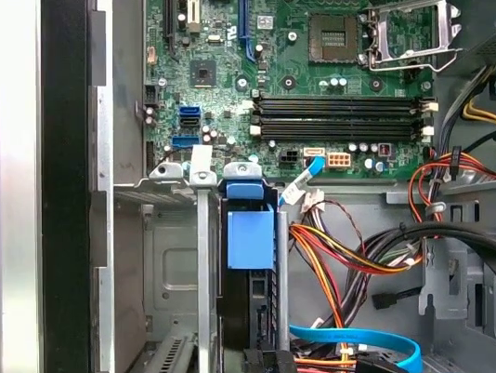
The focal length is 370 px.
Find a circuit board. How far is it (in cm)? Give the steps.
Pixel: (271, 46)
Edges: (146, 85), (432, 88)
Size in pixels = √((432 - 146)² + (88 - 85)²) = 286 px
Actual size ≈ 24.0 cm
Distance from the camera = focal length × actual size / size in pixels = 370 × 24.0 / 286 = 31.0 cm
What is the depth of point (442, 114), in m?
0.320
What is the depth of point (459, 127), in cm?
32.4
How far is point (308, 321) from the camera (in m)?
0.323
